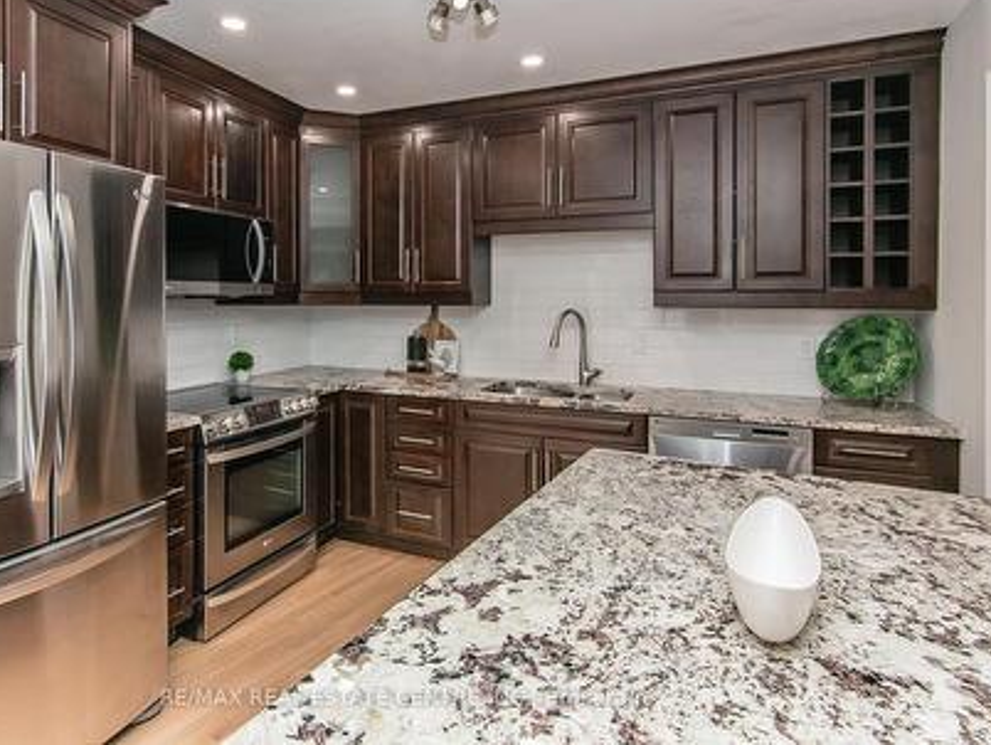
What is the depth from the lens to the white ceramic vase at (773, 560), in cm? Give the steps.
Edge pixels: (757, 498), (793, 640)
Actual span across the view ≈ 20.2 cm
Apparent span = √((793 - 757)² + (640 - 498)²) = 146 px
Focal length ≈ 640 px
Distance from the camera = focal length · actual span / apparent span = 640 · 20.2 / 146 = 88.5 cm
